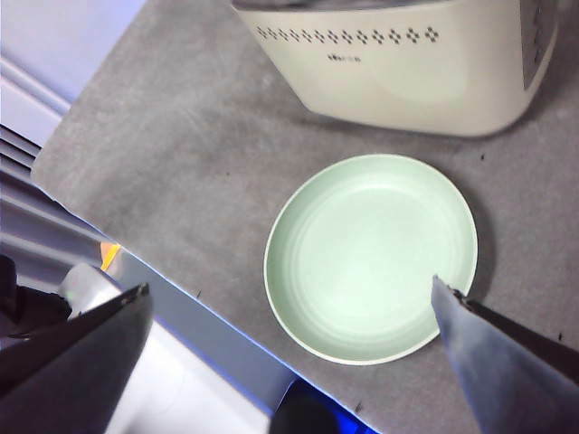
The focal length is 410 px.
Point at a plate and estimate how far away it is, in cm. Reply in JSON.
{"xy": [298, 202], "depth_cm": 43.1}
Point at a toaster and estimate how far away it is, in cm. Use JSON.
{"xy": [407, 63], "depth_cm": 31.3}
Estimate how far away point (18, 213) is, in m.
1.381
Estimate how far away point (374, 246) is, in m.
0.392
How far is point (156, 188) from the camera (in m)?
0.586
